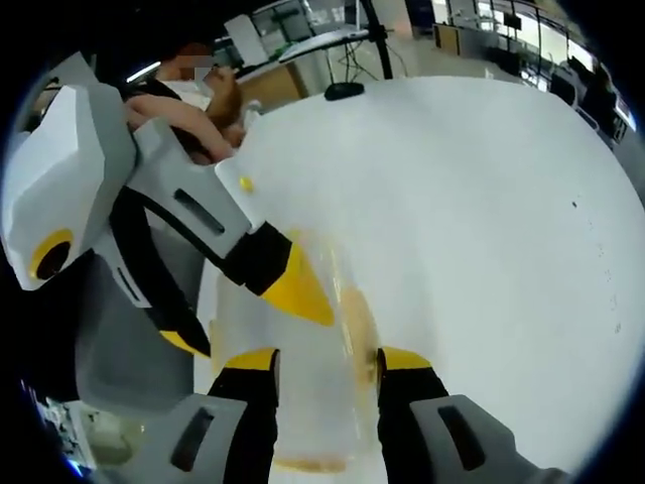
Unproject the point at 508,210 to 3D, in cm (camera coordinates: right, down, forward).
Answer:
(22.2, -4.7, 18.6)

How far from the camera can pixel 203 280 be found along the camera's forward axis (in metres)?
0.279

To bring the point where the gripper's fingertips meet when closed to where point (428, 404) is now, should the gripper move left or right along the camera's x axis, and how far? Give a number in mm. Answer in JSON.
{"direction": "right", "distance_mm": 24}

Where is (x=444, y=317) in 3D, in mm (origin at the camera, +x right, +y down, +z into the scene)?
(109, 62, 167)

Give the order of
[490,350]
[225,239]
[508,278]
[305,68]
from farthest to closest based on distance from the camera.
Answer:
1. [305,68]
2. [508,278]
3. [490,350]
4. [225,239]

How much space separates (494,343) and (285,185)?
1.101 feet

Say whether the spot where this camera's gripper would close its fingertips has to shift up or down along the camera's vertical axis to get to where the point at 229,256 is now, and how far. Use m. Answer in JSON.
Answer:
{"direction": "up", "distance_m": 0.052}

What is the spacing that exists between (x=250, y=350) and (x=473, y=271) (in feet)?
0.821

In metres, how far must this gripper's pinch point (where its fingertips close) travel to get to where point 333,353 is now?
0.071

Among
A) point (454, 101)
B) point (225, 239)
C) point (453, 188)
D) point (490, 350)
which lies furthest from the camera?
point (454, 101)

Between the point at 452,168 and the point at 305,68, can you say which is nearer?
the point at 452,168

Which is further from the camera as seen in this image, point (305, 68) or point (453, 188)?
point (305, 68)

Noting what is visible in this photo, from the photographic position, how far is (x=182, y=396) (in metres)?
0.197

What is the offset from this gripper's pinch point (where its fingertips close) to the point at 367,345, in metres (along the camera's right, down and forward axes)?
(0.026, 0.033, 0.051)

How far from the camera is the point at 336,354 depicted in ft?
0.601

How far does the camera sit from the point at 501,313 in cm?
14.6

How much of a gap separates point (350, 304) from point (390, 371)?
0.398 ft

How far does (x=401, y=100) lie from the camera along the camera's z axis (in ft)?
1.162

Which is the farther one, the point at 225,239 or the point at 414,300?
the point at 414,300

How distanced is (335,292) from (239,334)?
125mm

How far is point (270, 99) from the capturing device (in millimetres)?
1402

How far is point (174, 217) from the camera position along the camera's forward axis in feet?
0.226

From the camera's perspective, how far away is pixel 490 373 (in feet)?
0.411

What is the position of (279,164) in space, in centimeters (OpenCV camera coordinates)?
(-8.1, -14.7, 34.6)

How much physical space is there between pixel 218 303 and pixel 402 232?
0.805 feet

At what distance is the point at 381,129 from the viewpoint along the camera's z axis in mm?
316

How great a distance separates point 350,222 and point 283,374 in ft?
0.600
